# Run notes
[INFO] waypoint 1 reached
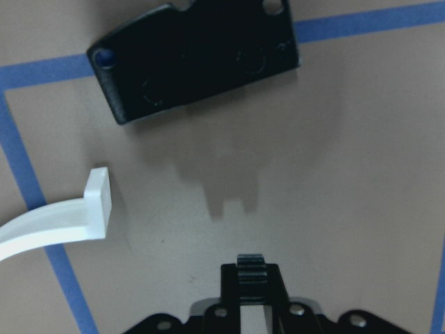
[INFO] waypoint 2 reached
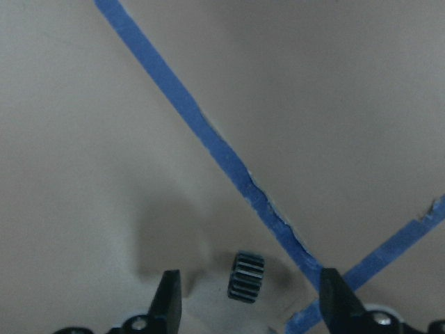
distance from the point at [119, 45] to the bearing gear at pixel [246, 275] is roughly 123 millimetres
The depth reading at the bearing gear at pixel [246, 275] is 148 millimetres.
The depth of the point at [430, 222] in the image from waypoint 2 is 158 millimetres.
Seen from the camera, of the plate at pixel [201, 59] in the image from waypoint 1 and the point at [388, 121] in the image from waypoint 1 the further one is the point at [388, 121] in the image from waypoint 1.
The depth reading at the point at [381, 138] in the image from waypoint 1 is 181 millimetres.
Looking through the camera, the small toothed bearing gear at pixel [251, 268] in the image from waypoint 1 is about 148 millimetres away.
